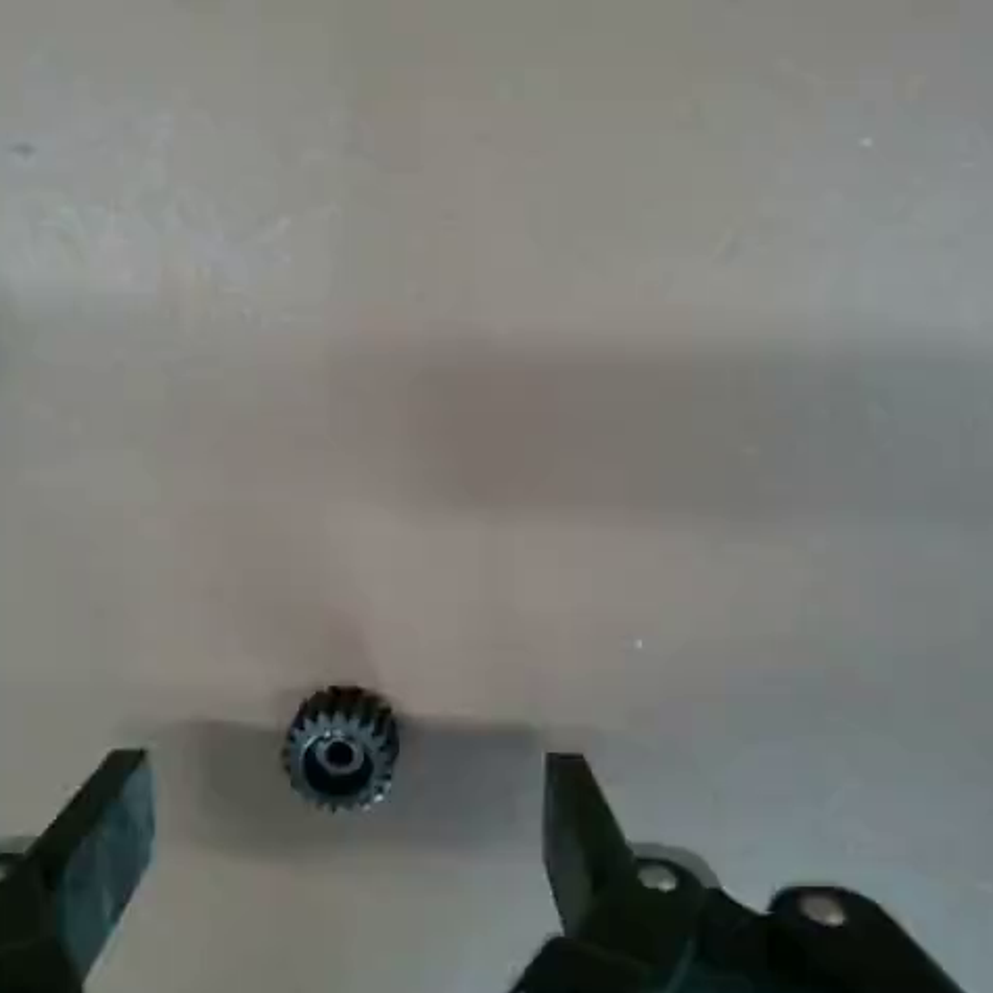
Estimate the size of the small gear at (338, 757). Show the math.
True size ≈ 2.2 cm
Edges: (326, 807), (356, 689)
Apparent size = √((356 - 326)² + (807 - 689)²) = 122 px
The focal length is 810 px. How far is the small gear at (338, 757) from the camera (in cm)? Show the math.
Depth = focal length × true size / apparent size = 810 × 2.2 / 122 = 14.6 cm
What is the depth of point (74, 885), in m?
0.111
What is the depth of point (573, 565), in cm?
15.0
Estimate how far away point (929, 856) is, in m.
0.156
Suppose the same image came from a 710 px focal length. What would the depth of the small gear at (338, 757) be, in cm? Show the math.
Depth = focal length × true size / apparent size = 710 × 2.2 / 122 = 12.8 cm
